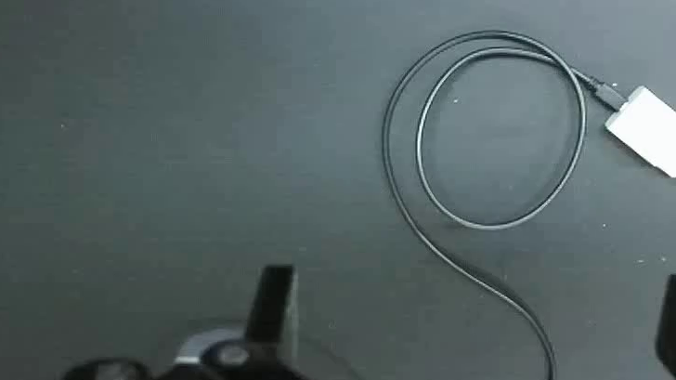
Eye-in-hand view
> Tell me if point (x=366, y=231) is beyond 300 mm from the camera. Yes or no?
yes
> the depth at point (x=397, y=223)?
599 mm
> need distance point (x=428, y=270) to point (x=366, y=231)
66 mm
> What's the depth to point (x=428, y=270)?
606 mm
